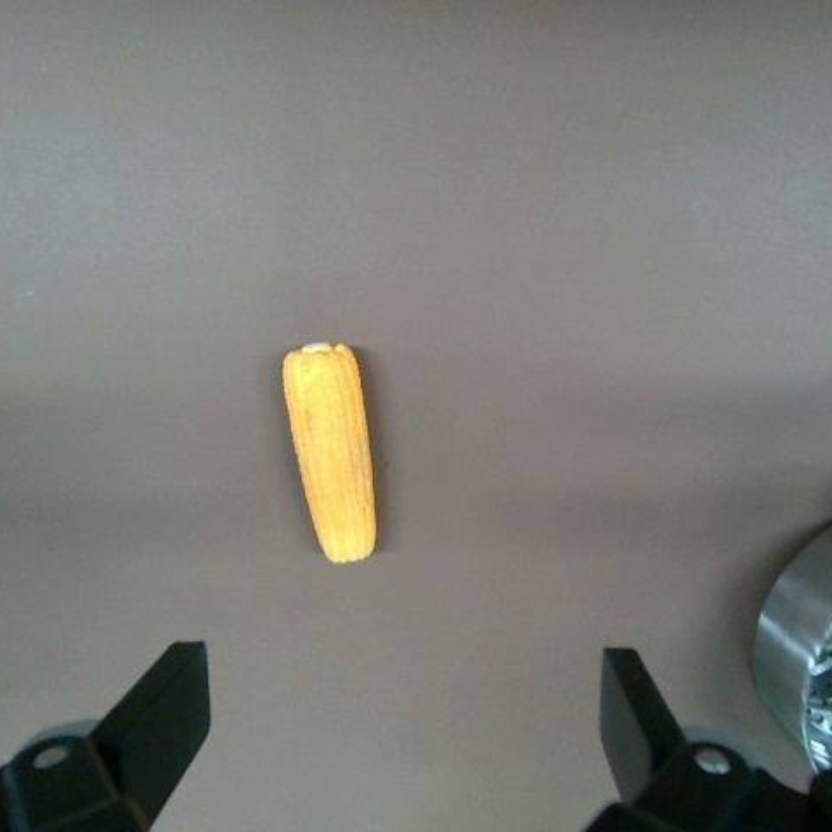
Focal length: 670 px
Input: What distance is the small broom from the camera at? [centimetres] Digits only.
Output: Not in view.
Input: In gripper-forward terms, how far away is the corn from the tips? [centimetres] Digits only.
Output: 29.0
